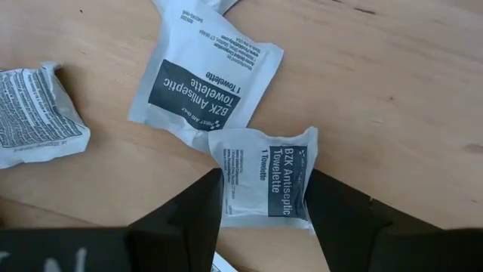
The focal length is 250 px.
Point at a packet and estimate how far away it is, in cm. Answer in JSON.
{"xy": [266, 162], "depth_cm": 10.2}
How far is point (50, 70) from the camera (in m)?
0.100
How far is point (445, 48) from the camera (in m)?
0.103
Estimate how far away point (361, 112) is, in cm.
10.8
